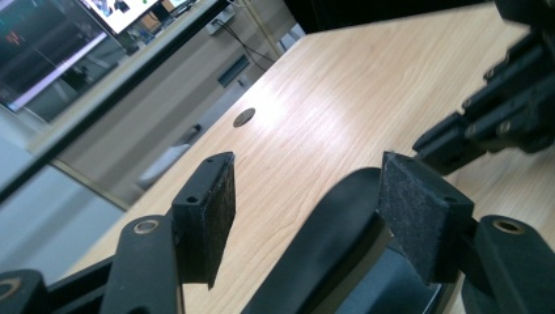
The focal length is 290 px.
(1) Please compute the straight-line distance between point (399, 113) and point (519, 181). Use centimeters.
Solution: 13.1 centimeters
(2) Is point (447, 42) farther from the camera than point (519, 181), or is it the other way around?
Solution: point (447, 42)
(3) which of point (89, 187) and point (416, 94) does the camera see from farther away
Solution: point (89, 187)
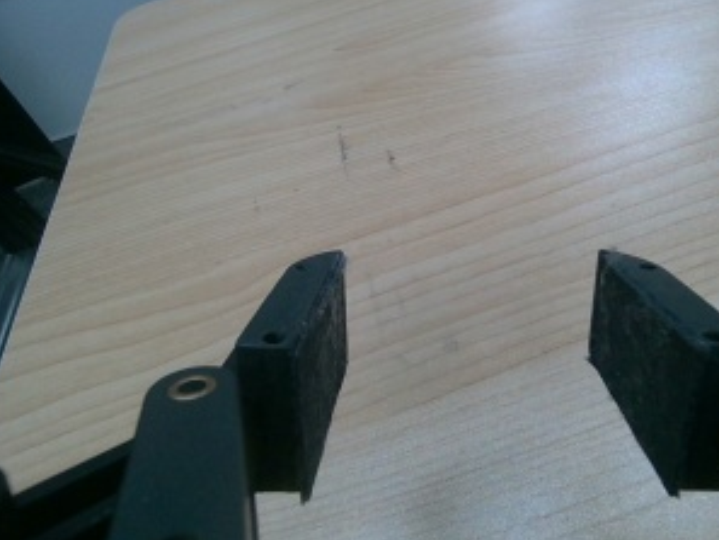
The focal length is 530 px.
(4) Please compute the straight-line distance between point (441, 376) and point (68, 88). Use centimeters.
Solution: 151.3 centimeters
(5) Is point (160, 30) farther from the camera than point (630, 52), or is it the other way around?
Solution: point (160, 30)
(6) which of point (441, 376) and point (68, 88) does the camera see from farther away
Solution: point (68, 88)
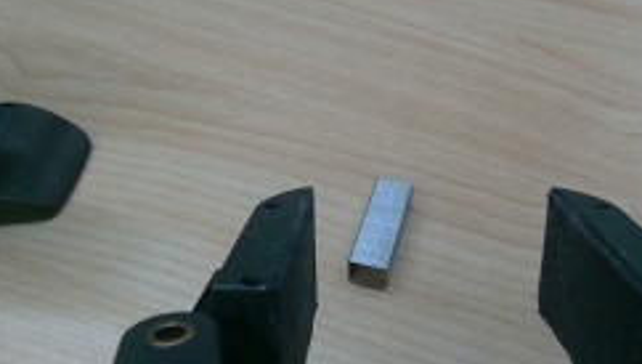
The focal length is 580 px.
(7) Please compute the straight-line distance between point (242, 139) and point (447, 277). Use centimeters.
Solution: 9.5 centimeters
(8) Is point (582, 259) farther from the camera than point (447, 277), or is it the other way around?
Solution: point (447, 277)
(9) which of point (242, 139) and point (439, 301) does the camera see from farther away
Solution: point (242, 139)
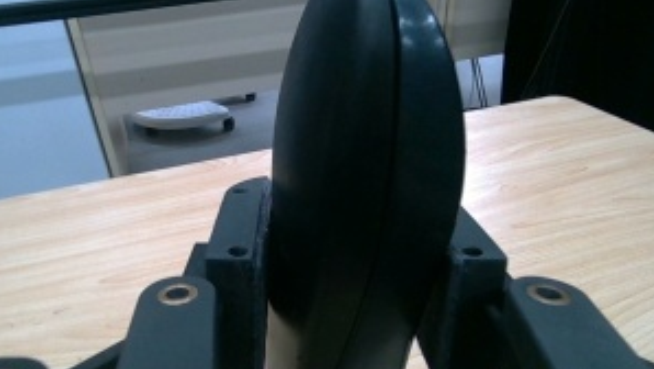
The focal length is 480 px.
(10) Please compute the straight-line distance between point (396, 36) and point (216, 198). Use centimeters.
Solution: 44.3 centimeters
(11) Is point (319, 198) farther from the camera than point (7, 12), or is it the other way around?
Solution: point (7, 12)
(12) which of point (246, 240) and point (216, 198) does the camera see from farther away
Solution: point (216, 198)
